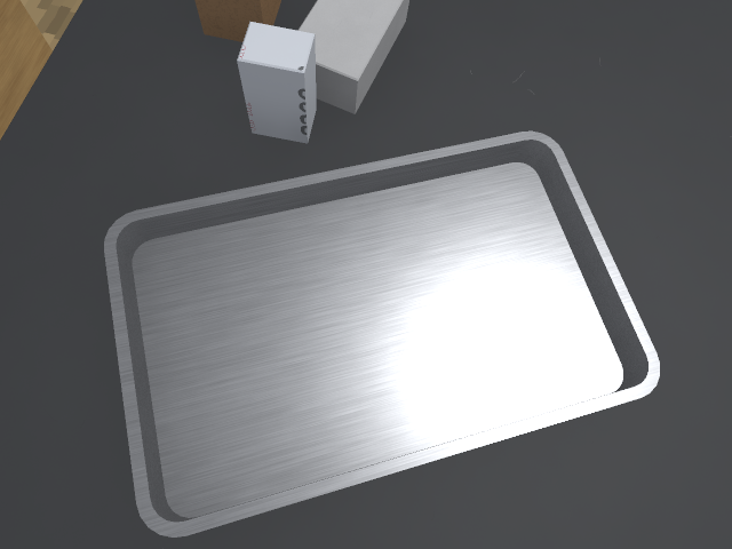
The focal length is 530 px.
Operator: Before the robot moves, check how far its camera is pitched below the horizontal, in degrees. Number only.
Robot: 69
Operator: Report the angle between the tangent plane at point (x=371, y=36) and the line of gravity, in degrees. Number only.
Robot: 90
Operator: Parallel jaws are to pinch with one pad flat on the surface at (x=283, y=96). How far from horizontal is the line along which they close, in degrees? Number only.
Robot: 0
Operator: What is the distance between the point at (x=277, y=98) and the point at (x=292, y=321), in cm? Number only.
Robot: 11.3
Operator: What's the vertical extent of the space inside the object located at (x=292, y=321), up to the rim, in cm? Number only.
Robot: 2.2
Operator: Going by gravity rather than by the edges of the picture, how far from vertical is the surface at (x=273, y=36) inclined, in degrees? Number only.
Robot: 90
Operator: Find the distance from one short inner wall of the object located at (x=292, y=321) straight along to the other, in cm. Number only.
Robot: 22.3
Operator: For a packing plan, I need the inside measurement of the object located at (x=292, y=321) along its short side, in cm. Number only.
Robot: 13.4
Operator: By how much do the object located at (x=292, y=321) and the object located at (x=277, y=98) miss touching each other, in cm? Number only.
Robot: 3.6
